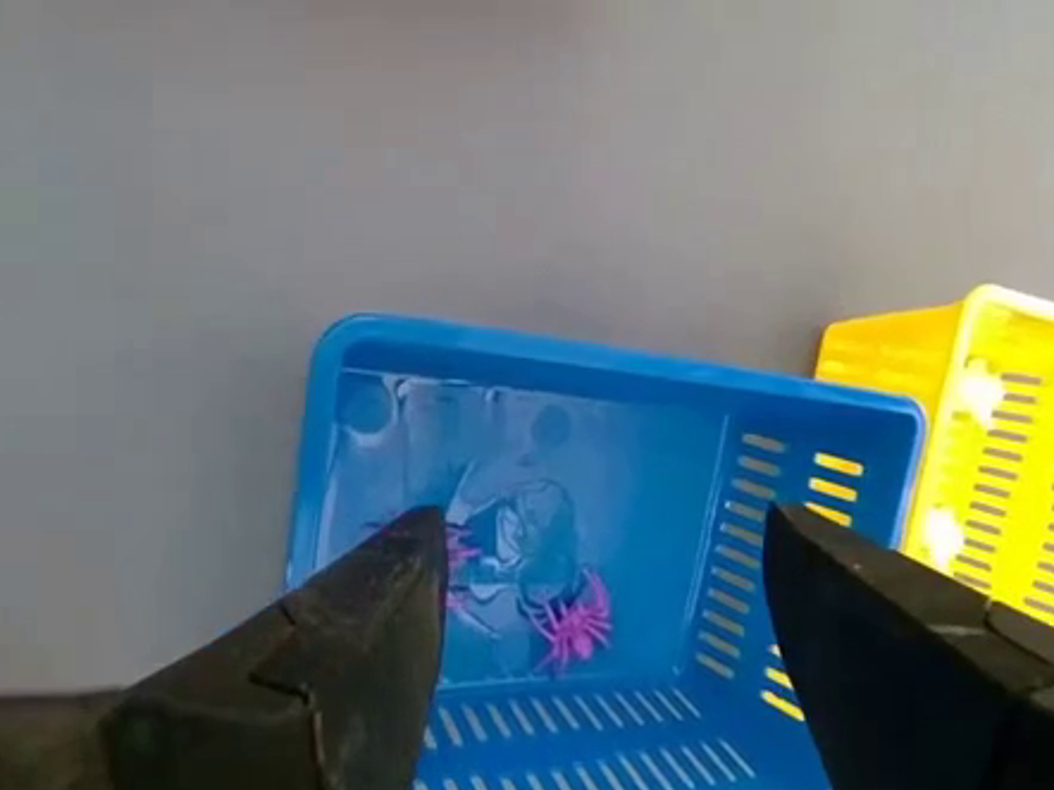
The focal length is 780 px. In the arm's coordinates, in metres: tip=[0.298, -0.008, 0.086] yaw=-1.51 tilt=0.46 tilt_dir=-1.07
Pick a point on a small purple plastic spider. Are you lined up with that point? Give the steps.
Small purple plastic spider: at (573, 624)
Where the gripper would land: (418, 436)
Gap right in the image ≈ 0.044 m
Gap up in the image ≈ -0.058 m
Image right, in the arm's axes = (cos(yaw), sin(yaw)) = (cos(-1.51), sin(-1.51)) = (0.061, -0.998)
Image up, in the arm's axes = (-sin(yaw), cos(yaw)) = (0.998, 0.061)
Move = gap right * image right + gap up * image up = 0.044 * (0.061, -0.998) + (-0.058) * (0.998, 0.061) = (-0.055, -0.047) m
Goal = tip + move = (0.298, -0.008) + (-0.055, -0.047) = (0.243, -0.055) m
Distance to move = sqrt((-0.055)^2 + (-0.047)^2) = 0.072 m
Lined up (within 0.02 m)? 0.072 >= 0.02, so no
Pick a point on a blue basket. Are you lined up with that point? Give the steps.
Blue basket: at (606, 459)
Where the gripper would land: (418, 436)
Gap right in the image ≈ 0.055 m
Gap up in the image ≈ -0.011 m
Image right, in the arm's axes = (cos(yaw), sin(yaw)) = (cos(-1.51), sin(-1.51)) = (0.061, -0.998)
Image up, in the arm's axes = (-sin(yaw), cos(yaw)) = (0.998, 0.061)
Move = gap right * image right + gap up * image up = 0.055 * (0.061, -0.998) + (-0.011) * (0.998, 0.061) = (-0.008, -0.056) m
Goal = tip + move = (0.298, -0.008) + (-0.008, -0.056) = (0.290, -0.064) m
Distance to move = sqrt((-0.008)^2 + (-0.056)^2) = 0.057 m
Lined up (within 0.02 m)? 0.057 >= 0.02, so no
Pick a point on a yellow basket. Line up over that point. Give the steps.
Yellow basket: at (1040, 380)
Where the gripper would land: (418, 436)
Gap right in the image ≈ 0.227 m
Gap up in the image ≈ 0.004 m
Image right, in the arm's axes = (cos(yaw), sin(yaw)) = (cos(-1.51), sin(-1.51)) = (0.061, -0.998)
Image up, in the arm's axes = (-sin(yaw), cos(yaw)) = (0.998, 0.061)
Move = gap right * image right + gap up * image up = 0.227 * (0.061, -0.998) + 0.004 * (0.998, 0.061) = (0.018, -0.226) m
Goal = tip + move = (0.298, -0.008) + (0.018, -0.226) = (0.316, -0.234) m
Distance to move = sqrt(0.018^2 + (-0.226)^2) = 0.227 m
Lined up before moving (within 0.02 m)? 0.227 >= 0.02, so no
